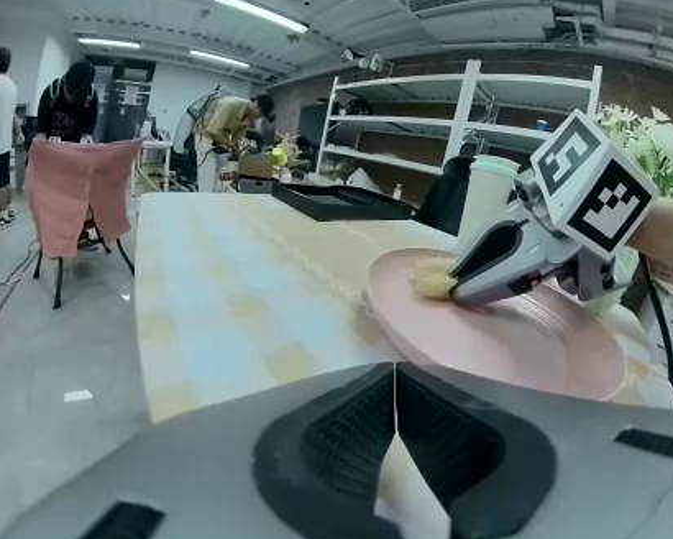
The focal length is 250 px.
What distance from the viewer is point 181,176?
3.86 m

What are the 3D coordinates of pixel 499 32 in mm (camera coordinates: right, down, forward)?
(1442, -2273, 1393)

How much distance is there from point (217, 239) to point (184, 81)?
20.716 feet

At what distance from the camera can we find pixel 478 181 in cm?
37.6

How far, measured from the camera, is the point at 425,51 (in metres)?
2.26

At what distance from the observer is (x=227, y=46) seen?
12.428 ft

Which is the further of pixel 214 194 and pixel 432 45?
pixel 432 45

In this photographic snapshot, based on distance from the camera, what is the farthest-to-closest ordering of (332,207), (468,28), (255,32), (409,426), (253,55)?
1. (253,55)
2. (255,32)
3. (468,28)
4. (332,207)
5. (409,426)

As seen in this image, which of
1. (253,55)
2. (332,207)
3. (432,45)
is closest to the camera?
(332,207)

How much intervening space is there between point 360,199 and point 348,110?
283.4cm

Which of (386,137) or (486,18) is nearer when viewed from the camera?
(486,18)

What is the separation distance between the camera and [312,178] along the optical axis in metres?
1.51

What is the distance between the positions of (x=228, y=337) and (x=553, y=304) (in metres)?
0.33

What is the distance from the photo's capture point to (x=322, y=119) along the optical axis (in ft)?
11.64

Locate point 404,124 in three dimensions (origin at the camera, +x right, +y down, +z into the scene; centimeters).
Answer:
(66.0, -151.2, 223.7)

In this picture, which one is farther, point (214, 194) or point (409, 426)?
point (214, 194)

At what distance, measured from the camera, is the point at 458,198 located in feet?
4.08

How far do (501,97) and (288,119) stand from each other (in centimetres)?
421.0

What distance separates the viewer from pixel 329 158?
3.26 meters

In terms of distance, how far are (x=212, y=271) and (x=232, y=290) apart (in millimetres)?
40

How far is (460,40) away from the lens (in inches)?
70.94

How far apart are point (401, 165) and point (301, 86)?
3.42 meters

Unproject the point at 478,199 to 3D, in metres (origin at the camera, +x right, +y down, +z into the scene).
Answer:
(0.253, -0.125, 0.386)
